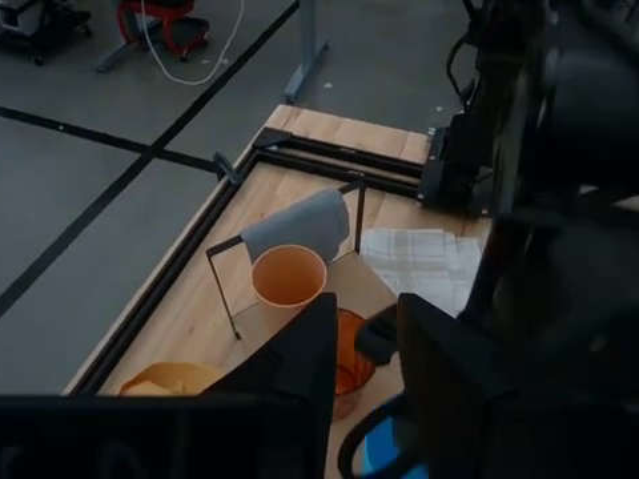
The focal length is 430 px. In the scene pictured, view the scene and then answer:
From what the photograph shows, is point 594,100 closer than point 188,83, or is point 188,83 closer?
point 594,100

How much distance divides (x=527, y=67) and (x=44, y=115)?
2859mm

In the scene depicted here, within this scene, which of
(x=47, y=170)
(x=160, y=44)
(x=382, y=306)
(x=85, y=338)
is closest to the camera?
(x=382, y=306)

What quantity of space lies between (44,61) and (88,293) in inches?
78.87

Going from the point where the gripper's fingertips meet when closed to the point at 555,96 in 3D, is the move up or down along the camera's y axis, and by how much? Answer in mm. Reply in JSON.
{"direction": "up", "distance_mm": 78}

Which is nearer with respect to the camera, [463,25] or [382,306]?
[382,306]

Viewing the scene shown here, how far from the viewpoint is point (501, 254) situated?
0.21 meters

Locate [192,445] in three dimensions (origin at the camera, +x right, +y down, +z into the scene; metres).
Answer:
(-0.010, 0.017, 0.035)

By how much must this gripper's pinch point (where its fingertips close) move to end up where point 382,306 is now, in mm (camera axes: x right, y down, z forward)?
(69, 68, 455)

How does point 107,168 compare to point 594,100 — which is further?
point 107,168

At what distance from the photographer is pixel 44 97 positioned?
8.419 feet

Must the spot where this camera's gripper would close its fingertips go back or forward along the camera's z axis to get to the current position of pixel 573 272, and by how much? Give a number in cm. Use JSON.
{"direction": "forward", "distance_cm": 4.3}

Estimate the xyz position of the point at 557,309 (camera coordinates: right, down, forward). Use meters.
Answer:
(0.084, 0.025, 0.148)

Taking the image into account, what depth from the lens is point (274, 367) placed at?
2.65 inches

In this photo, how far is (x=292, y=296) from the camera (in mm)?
476

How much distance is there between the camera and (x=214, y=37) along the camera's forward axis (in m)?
3.05

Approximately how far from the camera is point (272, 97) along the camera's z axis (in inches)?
100.98

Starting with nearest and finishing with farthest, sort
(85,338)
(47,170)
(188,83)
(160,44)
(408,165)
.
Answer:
(408,165) → (85,338) → (47,170) → (188,83) → (160,44)

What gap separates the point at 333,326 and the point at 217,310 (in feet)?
1.80

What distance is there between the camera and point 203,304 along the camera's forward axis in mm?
620

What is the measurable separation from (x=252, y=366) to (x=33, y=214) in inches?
88.91

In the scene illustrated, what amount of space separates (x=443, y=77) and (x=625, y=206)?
2.78 metres

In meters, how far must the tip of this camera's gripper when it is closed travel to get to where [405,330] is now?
0.01

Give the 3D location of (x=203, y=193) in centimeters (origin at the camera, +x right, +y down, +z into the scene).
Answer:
(-53.9, -21.3, 202.7)

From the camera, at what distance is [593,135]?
169 mm

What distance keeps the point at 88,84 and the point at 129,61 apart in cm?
32.4

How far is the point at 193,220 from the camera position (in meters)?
0.71
